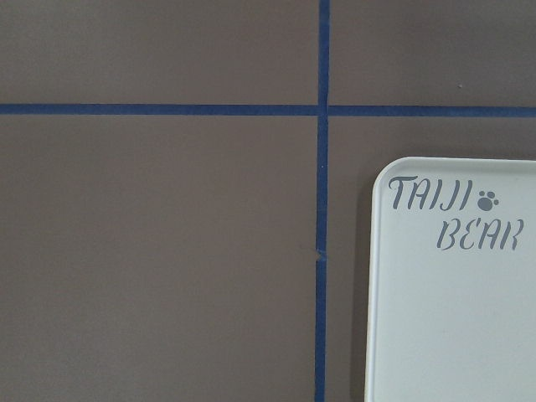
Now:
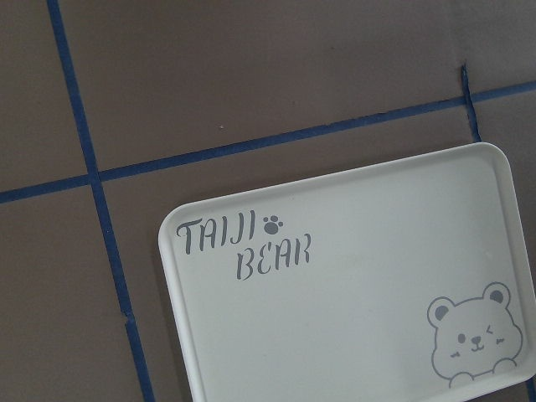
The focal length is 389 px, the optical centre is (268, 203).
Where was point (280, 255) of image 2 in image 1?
[487, 234]
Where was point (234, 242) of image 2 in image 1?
[444, 209]
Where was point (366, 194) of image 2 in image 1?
out of view
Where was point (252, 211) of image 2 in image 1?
[470, 181]
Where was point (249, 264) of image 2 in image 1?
[452, 235]
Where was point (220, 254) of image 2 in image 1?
[426, 217]
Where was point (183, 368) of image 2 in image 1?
[360, 320]
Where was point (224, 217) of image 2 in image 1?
[439, 180]
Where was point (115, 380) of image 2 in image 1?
[293, 312]
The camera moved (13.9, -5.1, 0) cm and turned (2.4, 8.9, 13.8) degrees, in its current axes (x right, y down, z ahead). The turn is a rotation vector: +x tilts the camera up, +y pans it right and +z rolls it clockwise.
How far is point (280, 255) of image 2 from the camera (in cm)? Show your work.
In image 1: (487, 234)
Lens distortion: small
With the camera's turn undone = (487, 234) rotated by (-2.4, -8.9, -13.8) degrees = (417, 205)
Shift in x = 417 − 280 = 137 px
Pixels from centre = 417 − 268 = 149 px
Depth = (focal length × move right − pixels from centre × move ahead) ÷ shift = (389 × 13.9 − 149 × 0) ÷ 137 = (5407.1 − 0) ÷ 137 = 5407.1 ÷ 137 = 39.5 cm
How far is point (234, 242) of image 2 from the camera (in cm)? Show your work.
In image 1: (444, 209)
Lens distortion: small
With the camera's turn undone = (444, 209) rotated by (-2.4, -8.9, -13.8) degrees = (374, 192)
Shift in x = 374 − 234 = 140 px
Pixels from centre = 374 − 268 = 106 px
Depth = (focal length × move right − pixels from centre × move ahead) ÷ shift = (389 × 13.9 − 106 × 0) ÷ 140 = (5407.1 − 0) ÷ 140 = 5407.1 ÷ 140 = 38.6 cm
